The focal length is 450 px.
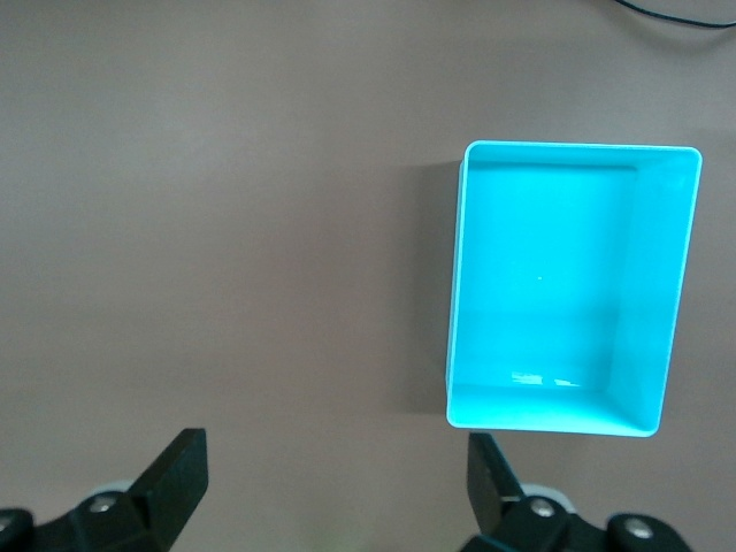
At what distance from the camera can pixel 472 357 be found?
1.985ft

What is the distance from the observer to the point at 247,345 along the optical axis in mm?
614

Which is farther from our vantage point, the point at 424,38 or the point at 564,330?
the point at 564,330

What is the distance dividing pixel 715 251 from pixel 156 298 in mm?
736

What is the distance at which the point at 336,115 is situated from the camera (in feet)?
1.816

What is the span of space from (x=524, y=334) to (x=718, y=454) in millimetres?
322

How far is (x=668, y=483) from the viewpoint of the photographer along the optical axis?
0.621 meters

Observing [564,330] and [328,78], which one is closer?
[328,78]

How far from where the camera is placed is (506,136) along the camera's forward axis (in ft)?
1.799

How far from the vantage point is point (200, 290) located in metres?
0.603

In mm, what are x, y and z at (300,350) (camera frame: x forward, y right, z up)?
(612, -96, -99)

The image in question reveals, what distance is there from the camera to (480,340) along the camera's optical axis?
60.0 cm

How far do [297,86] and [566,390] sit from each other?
0.532 meters

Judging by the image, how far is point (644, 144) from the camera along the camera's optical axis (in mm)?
542

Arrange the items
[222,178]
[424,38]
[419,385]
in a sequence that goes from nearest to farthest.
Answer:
[424,38], [222,178], [419,385]

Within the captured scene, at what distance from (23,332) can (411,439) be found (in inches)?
22.47

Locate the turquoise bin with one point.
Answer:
(460, 288)

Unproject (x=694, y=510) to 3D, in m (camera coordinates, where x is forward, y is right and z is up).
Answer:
(0.626, 0.459, -0.329)
